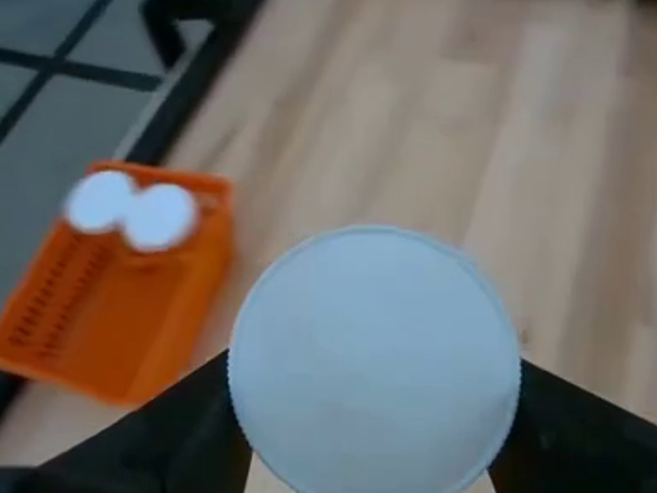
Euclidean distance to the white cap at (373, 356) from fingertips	2.8cm
